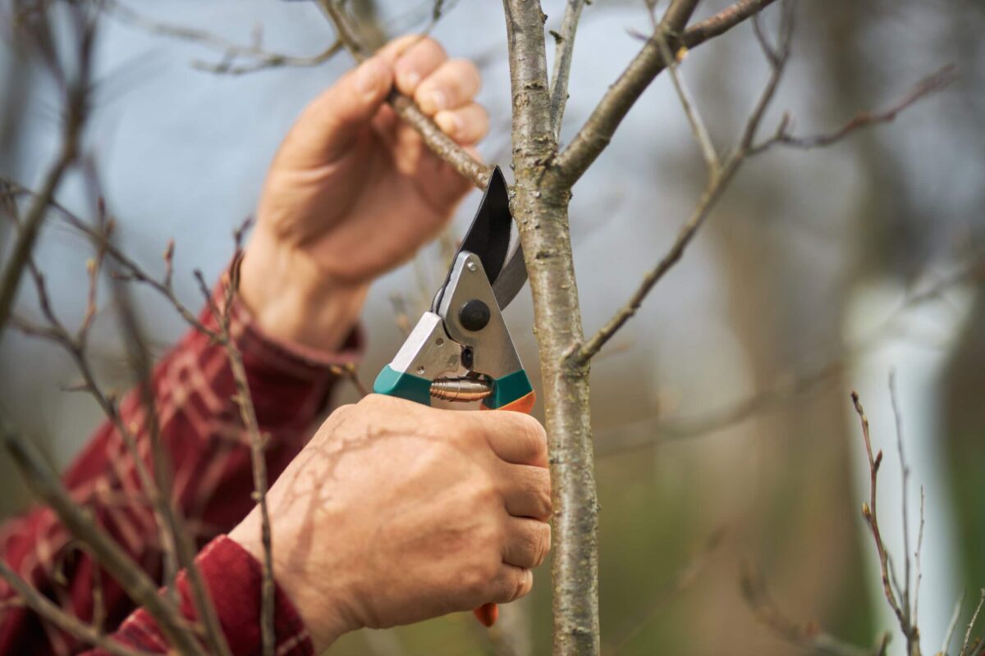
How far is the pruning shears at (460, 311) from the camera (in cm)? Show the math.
Edges: (498, 166), (373, 389)
Physical span parallel to the image plane ≈ 11.3 cm
Span in pixels = √((498 − 373)² + (389 − 166)²) = 256 px
Focal length ≈ 2490 px
Distance from the camera = focal length × physical span / span in pixels = 2490 × 11.3 / 256 = 109.9 cm
